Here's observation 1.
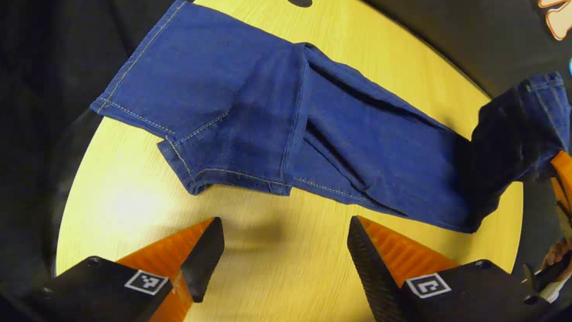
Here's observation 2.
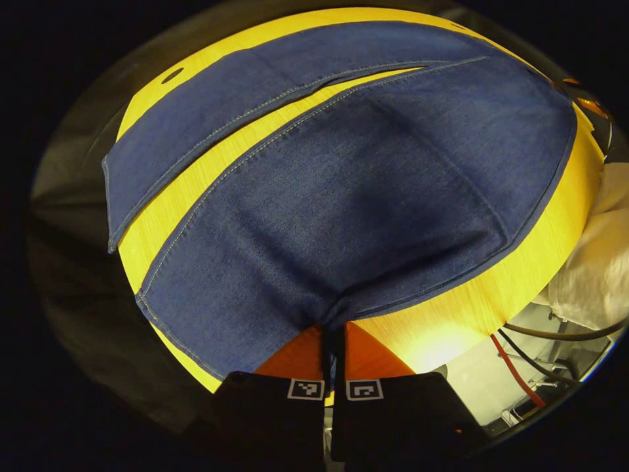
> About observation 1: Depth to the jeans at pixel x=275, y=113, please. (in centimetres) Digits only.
23.7
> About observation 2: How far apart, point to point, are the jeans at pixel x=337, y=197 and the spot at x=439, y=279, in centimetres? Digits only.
9.2
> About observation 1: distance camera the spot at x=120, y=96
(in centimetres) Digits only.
19.8
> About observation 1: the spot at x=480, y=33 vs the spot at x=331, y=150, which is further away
spot at x=480, y=33
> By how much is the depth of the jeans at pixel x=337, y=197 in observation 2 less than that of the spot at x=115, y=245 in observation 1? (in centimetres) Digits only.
4.3
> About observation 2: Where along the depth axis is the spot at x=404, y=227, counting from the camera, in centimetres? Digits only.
12.4
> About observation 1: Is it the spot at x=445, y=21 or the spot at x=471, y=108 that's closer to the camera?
spot at x=445, y=21
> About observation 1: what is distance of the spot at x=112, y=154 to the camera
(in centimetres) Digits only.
19.2
